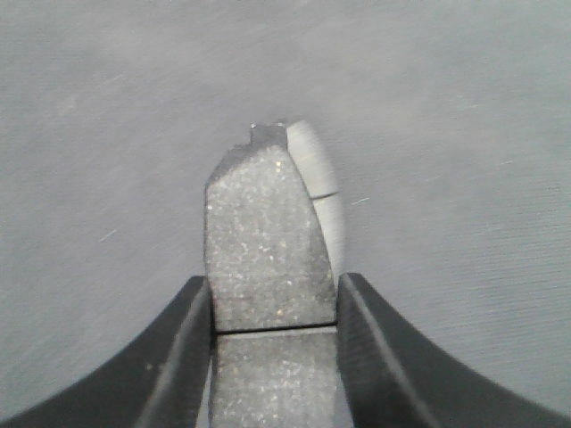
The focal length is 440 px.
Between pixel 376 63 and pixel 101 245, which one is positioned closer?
pixel 101 245

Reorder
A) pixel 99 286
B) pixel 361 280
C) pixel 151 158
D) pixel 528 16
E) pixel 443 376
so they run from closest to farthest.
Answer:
pixel 443 376 < pixel 361 280 < pixel 99 286 < pixel 151 158 < pixel 528 16

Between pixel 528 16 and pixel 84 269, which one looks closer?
pixel 84 269

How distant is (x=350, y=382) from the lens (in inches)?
3.95

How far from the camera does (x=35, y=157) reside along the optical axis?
25.3 cm

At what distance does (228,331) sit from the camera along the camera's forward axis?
11.2 cm

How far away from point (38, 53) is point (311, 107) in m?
0.17

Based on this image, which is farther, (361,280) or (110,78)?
(110,78)

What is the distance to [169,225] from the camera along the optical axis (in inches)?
10.05

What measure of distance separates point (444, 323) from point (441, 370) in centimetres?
21.2

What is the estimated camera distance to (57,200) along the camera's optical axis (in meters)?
0.25

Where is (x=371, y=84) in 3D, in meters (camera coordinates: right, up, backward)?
(0.063, 0.076, -0.298)

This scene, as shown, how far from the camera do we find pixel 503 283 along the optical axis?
277 millimetres

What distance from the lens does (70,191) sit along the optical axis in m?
0.25

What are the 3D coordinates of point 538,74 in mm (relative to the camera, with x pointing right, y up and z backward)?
(188, 89, -321)

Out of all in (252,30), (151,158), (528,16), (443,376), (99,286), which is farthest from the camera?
(528,16)

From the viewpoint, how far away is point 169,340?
0.275 feet

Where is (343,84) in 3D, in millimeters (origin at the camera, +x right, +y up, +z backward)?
(43, 75, -294)

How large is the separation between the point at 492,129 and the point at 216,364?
0.27 meters

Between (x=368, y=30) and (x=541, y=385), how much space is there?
0.25 m

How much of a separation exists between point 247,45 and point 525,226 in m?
0.22

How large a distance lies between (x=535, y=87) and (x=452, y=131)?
0.255ft

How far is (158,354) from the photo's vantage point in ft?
0.26
